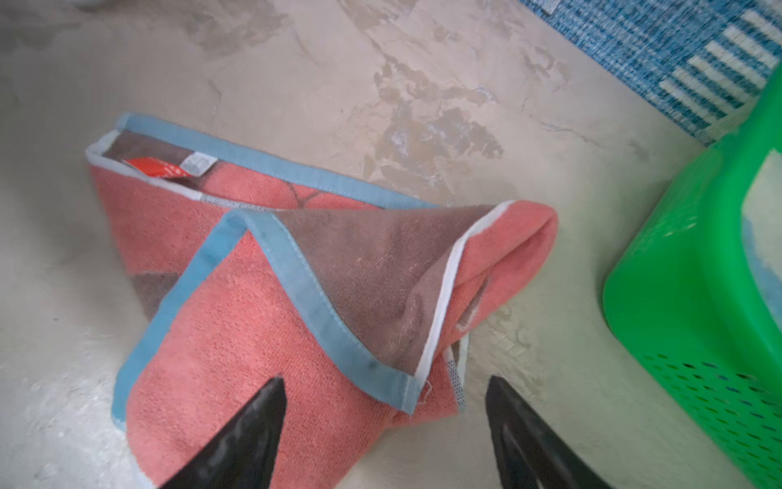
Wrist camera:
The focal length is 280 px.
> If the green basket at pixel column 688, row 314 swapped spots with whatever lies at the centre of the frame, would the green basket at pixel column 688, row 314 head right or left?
left
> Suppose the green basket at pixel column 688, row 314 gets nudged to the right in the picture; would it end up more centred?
no
